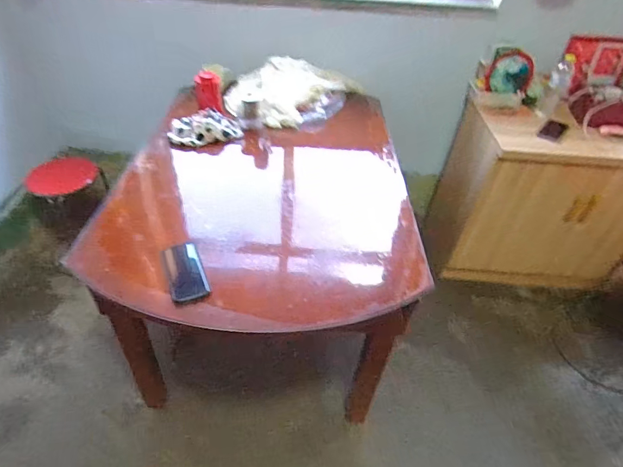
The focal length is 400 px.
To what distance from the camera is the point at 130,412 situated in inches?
53.46

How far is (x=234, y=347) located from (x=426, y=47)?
146.2cm

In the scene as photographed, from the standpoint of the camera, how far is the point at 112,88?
7.065ft

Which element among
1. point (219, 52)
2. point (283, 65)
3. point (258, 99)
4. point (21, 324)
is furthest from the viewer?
point (219, 52)

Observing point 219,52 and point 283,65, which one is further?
point 219,52

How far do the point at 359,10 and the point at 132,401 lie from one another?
1.832 metres

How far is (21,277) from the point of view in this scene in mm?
1753

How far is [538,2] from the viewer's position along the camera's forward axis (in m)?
1.492

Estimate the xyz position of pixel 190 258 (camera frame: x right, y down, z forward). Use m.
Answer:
(-0.268, 0.056, 0.862)

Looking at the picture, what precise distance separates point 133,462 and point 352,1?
1.981 meters

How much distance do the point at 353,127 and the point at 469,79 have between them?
23.18 inches

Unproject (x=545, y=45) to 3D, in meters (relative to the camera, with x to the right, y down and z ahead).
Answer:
(0.914, -0.736, 1.616)

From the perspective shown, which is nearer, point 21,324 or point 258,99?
point 258,99

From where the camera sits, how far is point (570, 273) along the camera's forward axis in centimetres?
165.9

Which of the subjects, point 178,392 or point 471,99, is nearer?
point 178,392

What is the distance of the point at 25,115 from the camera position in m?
1.837

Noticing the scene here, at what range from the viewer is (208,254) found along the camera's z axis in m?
0.921

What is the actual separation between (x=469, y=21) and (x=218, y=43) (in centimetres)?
131.9

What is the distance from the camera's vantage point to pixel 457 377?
1478 mm

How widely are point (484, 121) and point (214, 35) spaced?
151.1cm

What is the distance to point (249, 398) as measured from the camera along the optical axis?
1.377 m

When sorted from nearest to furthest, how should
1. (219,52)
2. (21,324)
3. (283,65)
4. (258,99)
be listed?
(258,99) < (283,65) < (21,324) < (219,52)

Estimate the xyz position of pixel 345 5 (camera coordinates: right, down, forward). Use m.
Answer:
(0.146, -1.006, 1.764)
